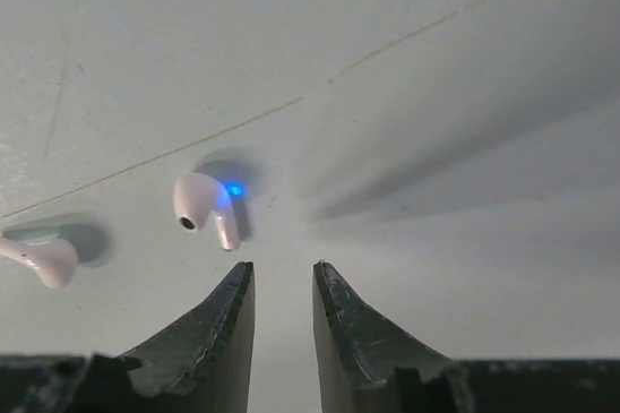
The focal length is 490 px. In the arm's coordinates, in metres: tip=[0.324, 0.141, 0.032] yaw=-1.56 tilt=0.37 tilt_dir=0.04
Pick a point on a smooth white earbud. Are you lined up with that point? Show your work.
Smooth white earbud: at (201, 198)
Spot straight below the gripper: (283, 236)
Offset right in the picture ≈ -0.025 m
Offset up in the picture ≈ 0.020 m
Picture right, in the arm's axes = (cos(yaw), sin(yaw)) = (cos(-1.56), sin(-1.56)) = (0.011, -1.000)
Picture up, in the arm's axes = (-sin(yaw), cos(yaw)) = (1.000, 0.011)
Move = offset right × picture right + offset up × picture up = -0.025 × (0.011, -1.000) + 0.020 × (1.000, 0.011) = (0.020, 0.025) m
Goal = tip + move = (0.324, 0.141) + (0.020, 0.025) = (0.344, 0.166) m
Distance to move = √(0.020² + 0.025²) = 0.032 m
Lined up (within 0.02 m)? 0.032 ≥ 0.02, so no
